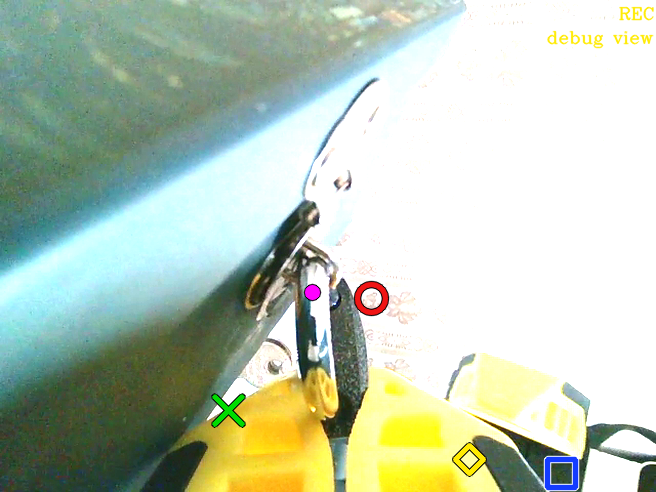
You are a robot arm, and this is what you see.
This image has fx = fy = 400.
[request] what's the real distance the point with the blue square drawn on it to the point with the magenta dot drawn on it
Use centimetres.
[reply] Somewhere around 17.6 centimetres.
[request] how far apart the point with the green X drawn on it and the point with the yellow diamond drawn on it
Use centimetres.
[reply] Straight line: 4.2 centimetres.
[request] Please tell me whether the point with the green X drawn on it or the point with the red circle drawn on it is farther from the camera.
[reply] That would be the point with the red circle drawn on it.
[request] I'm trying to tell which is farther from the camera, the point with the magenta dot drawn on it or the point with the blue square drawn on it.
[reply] The more distant is the point with the blue square drawn on it.
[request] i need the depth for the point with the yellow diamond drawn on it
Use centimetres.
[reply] 5.8 centimetres or so.
